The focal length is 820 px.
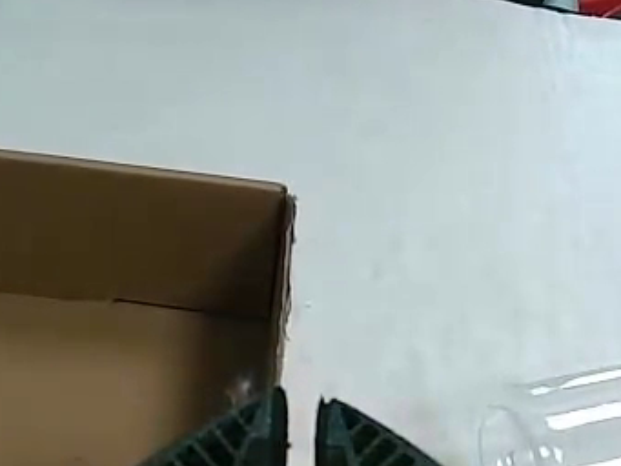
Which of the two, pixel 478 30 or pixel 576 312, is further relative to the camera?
pixel 478 30

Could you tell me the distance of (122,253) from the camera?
0.260 meters

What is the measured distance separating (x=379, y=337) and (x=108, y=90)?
0.551 ft

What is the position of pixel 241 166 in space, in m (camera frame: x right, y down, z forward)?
(-0.027, -0.026, 0.326)

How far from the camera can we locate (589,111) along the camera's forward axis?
379 millimetres

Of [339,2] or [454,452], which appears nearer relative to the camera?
[454,452]

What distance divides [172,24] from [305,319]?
18.9 cm

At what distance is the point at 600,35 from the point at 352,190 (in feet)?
0.642

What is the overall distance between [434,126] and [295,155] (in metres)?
0.066

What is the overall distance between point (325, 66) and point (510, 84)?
0.087 meters

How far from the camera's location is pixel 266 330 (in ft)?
0.896

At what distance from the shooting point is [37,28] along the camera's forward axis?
38.4 cm

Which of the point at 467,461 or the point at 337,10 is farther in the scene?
the point at 337,10

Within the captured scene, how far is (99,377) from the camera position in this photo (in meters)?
0.255

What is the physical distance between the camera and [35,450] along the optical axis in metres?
0.234

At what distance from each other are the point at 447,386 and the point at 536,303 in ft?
0.176

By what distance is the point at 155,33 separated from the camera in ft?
1.280

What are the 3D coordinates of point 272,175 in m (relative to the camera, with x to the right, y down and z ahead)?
(-0.015, -0.022, 0.323)

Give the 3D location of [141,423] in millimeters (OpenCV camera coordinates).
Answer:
(-51, 57, 243)

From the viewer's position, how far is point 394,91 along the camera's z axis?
1.227 ft

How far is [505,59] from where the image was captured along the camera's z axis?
0.406 meters
